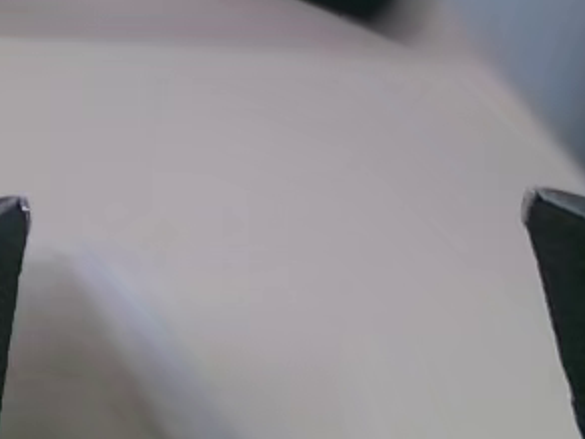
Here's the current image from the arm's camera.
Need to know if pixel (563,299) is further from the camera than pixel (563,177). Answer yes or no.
No

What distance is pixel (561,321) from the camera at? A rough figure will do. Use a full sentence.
Pixel (561,321) lies at roughly 0.10 m from the camera.

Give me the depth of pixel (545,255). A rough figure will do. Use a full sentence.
From where the picture was taken, pixel (545,255) is about 0.10 m away.

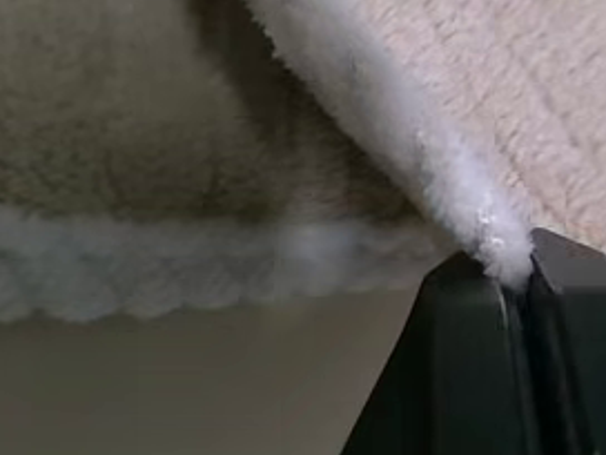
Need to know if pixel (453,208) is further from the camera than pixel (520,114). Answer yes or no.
No

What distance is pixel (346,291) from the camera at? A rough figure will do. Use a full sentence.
Pixel (346,291) lies at roughly 0.10 m from the camera.

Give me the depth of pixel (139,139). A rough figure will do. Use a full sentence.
From where the picture was taken, pixel (139,139) is about 0.08 m away.

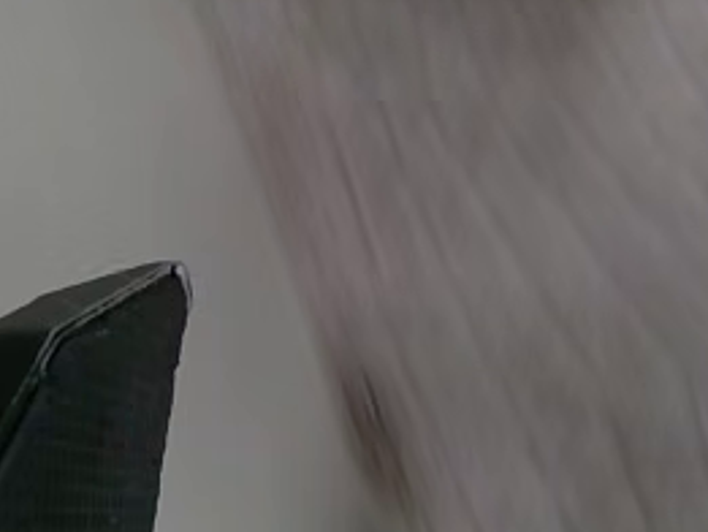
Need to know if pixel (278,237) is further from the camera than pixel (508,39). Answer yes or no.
No

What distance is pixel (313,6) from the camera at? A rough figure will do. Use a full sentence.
Pixel (313,6) lies at roughly 0.23 m from the camera.

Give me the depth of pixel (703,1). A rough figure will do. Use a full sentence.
From where the picture was taken, pixel (703,1) is about 0.25 m away.

